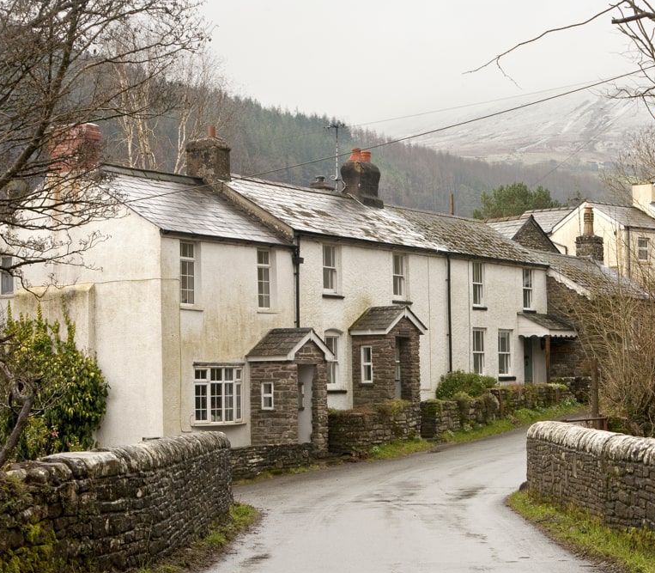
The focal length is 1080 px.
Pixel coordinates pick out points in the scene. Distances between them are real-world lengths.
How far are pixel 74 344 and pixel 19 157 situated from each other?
15.6 meters

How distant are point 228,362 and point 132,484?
16.5 meters

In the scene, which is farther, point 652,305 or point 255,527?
point 652,305

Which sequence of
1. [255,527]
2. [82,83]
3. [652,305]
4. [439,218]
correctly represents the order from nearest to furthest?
1. [82,83]
2. [255,527]
3. [652,305]
4. [439,218]

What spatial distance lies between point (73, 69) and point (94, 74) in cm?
222

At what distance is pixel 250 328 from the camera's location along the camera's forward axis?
28.9m

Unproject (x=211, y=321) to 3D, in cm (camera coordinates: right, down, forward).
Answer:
(-297, 90, 2763)

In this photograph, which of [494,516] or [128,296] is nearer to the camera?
[494,516]

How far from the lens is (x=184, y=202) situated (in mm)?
29291

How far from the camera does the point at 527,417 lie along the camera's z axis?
37352 millimetres

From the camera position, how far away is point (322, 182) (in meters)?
40.0

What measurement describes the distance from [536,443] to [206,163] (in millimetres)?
16360

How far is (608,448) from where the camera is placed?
14.2 m

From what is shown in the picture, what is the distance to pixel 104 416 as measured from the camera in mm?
26998

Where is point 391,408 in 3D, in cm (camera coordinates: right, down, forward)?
(186, 356, 3155)

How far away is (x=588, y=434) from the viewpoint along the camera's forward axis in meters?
15.6

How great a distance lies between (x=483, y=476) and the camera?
81.1ft

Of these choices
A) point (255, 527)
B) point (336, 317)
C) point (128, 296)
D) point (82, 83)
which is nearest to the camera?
point (82, 83)

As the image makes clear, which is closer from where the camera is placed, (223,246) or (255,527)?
(255,527)

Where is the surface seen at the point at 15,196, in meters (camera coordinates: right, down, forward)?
(-3.91, -1.13, 13.51)

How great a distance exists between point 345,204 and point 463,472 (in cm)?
1310

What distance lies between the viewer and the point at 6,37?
1155cm

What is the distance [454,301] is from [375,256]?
4.75 metres
